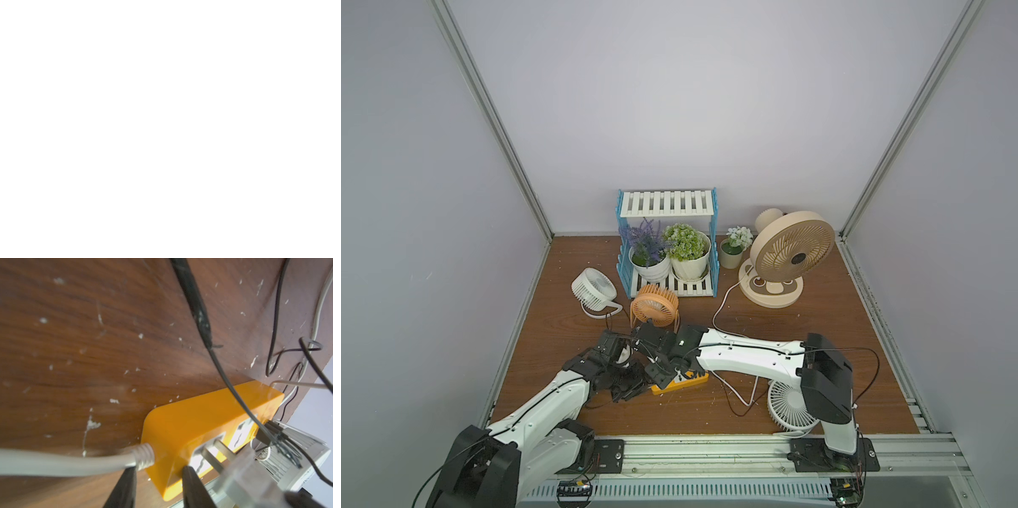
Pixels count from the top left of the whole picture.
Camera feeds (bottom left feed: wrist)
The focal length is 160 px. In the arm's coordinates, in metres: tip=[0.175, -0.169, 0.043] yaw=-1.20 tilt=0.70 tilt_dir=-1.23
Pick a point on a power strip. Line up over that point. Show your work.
Power strip: pixel (188, 422)
Where the gripper would land: (157, 463)
Offset right in the image ≈ 0.022 m
Offset up in the image ≈ 0.019 m
Image right, in the arm's axes = (cos(yaw), sin(yaw)) = (cos(-1.20), sin(-1.20)) = (0.362, -0.932)
Image up, in the arm's axes = (-sin(yaw), cos(yaw)) = (0.932, 0.362)
Move = offset right × image right + offset up × image up = 0.022 × (0.362, -0.932) + 0.019 × (0.932, 0.362) = (0.026, -0.014) m
New position = tip + move = (0.175, -0.169) + (0.026, -0.014) = (0.201, -0.183) m
Distance to move = √(0.026² + (-0.014)²) = 0.030 m
Already lined up (within 0.02 m)? 0.030 ≥ 0.02, so no
